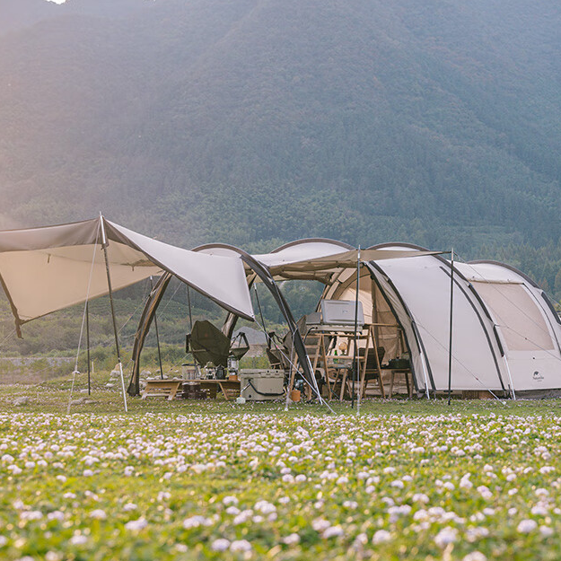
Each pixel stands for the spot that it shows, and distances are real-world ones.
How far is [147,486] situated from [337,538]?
169 cm

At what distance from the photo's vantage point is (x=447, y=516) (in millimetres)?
3846

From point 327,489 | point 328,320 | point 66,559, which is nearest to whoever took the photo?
point 66,559

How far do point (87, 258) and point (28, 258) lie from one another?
1007mm

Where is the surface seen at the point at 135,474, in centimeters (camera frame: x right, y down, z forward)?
(-100, 133, 536)

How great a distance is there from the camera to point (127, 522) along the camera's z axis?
12.7ft

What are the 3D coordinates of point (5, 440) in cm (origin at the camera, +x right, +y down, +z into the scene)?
(-251, 146, 717)

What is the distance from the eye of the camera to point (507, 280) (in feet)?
51.5

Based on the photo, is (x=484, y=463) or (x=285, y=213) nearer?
(x=484, y=463)

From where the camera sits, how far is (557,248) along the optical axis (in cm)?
6638

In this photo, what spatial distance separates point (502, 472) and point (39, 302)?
37.4 ft

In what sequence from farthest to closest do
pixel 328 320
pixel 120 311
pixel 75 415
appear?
pixel 120 311, pixel 328 320, pixel 75 415

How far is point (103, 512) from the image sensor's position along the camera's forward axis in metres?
3.94

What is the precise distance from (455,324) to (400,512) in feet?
35.5

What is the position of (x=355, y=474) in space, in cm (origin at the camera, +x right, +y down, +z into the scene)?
(51, 130, 525)

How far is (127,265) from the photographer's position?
14.8 metres

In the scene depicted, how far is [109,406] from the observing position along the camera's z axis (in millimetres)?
12714

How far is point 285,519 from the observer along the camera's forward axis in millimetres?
3915

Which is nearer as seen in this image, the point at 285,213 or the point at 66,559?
the point at 66,559

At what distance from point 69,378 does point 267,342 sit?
8.16 metres

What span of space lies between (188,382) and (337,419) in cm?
552

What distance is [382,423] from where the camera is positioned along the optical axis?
9121 millimetres

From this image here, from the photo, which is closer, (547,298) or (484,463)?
(484,463)
